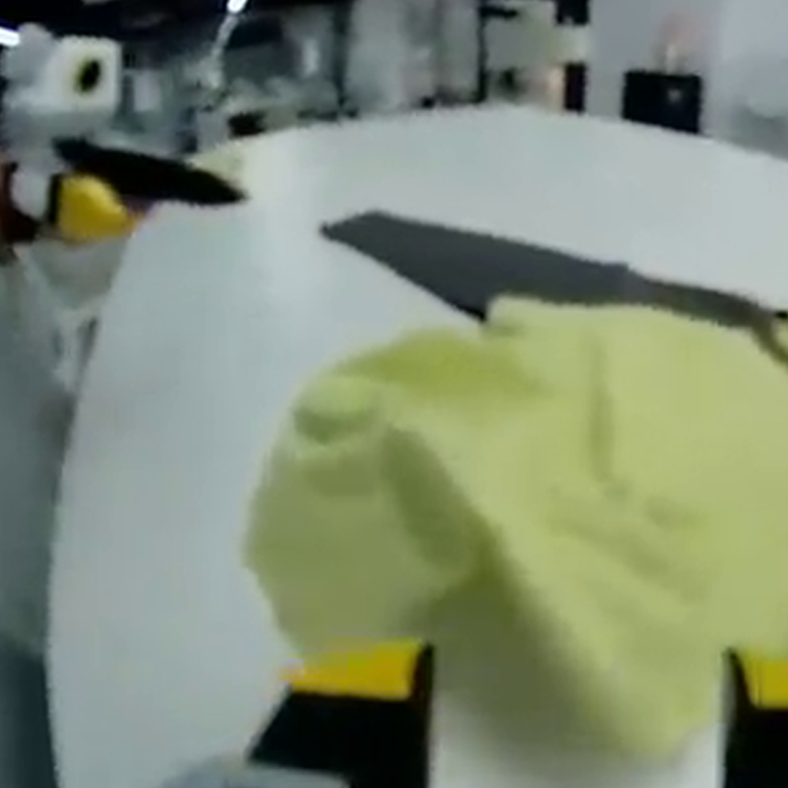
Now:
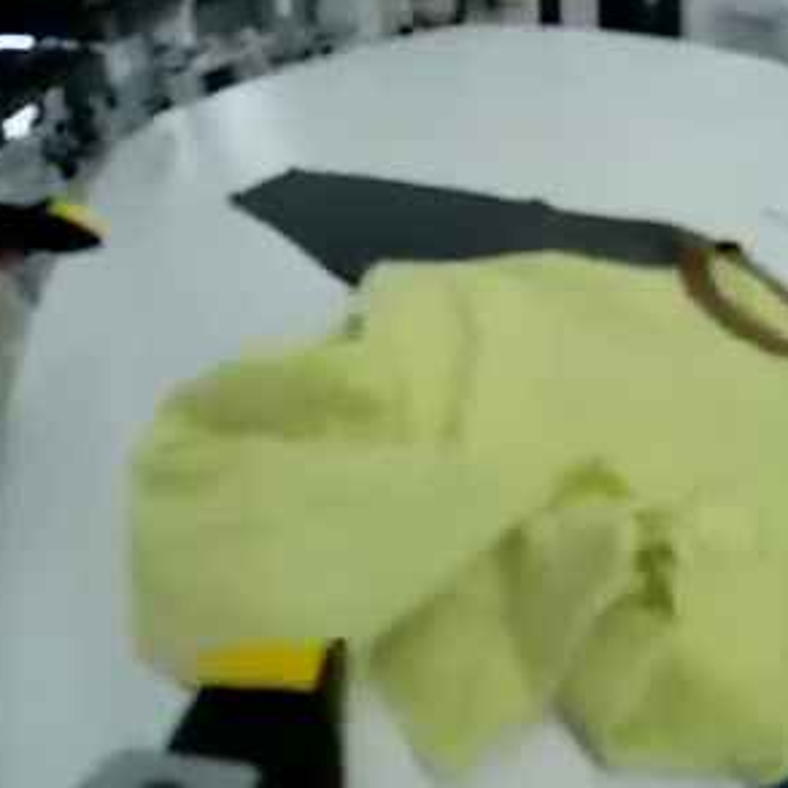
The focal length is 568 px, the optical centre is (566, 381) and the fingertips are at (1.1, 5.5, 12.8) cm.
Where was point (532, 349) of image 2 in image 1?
[650, 374]
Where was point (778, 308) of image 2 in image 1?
out of view
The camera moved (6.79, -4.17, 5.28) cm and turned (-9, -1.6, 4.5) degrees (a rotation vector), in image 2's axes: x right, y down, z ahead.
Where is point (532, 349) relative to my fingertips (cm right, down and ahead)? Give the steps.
In image 1: (650, 374)
Lens distortion: small
Without the rotation = (650, 374) rotated by (9, 1.6, -4.5) degrees = (663, 276)
Disparity in x = 663 - 532 = 131 px
Pixels from centre = 663 - 566 = 97 px
Depth = (focal length · move right - pixels from centre · move ahead) / disparity = (568 · 6.79 - 97 · 5.28) / 131 = (3856.72 - 512.16) / 131 = 3344.56 / 131 = 25.5 cm
Right of the camera = (x - centre x) · depth / focal length = (532 - 566) · 25.5 / 568 = -1.5 cm
Down from the camera = (y - centre y) · depth / focal length = (349 - 381) · 25.5 / 568 = -1.4 cm
From the fingertips = (right, down, depth) - fingertips = (-1.5, -1.4, 25.5) - (1.1, 5.5, 12.8) = (-2.6, -6.9, 12.7) cm
Is that point where the fingertips would close? no
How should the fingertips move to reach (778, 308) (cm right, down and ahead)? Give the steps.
In image 1: out of view, so can't triangulate
Estimated depth ≈ 28.0 cm
Right of the camera ≈ 11.0 cm
Down from the camera ≈ -3.8 cm
From the fingertips = (right, down, depth) - fingertips = (11.0, -3.8, 28.0) - (1.1, 5.5, 12.8) = (9.9, -9.3, 15.2) cm
Is that point where the fingertips would close? no
